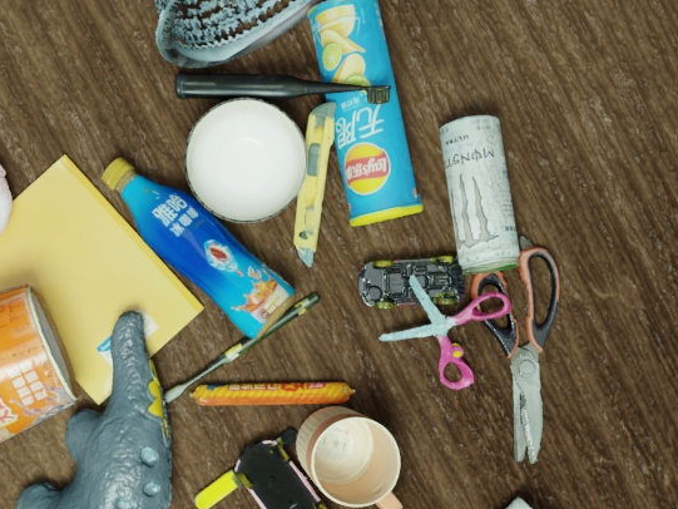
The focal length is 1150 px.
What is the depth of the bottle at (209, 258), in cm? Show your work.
Edges: (109, 163), (277, 318)
True span across the view ≈ 21.9 cm
Apparent span = √((277 - 109)² + (318 - 163)²) = 229 px
Distance = focal length · true span / apparent span = 1150 · 21.9 / 229 = 110.0 cm
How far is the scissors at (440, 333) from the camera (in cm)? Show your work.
Edges: (497, 291), (446, 387)
True span across the view ≈ 10.6 cm
Apparent span = √((497 - 446)² + (387 - 291)²) = 109 px
Distance = focal length · true span / apparent span = 1150 · 10.6 / 109 = 111.8 cm
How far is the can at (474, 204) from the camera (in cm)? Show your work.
Edges: (468, 115), (491, 271)
True span across the view ≈ 15.1 cm
Apparent span = √((491 - 468)² + (271 - 115)²) = 158 px
Distance = focal length · true span / apparent span = 1150 · 15.1 / 158 = 109.9 cm
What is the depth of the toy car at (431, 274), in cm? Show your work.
Edges: (357, 285), (464, 279)
True span across the view ≈ 10.5 cm
Apparent span = √((464 - 357)² + (285 - 279)²) = 107 px
Distance = focal length · true span / apparent span = 1150 · 10.5 / 107 = 112.9 cm
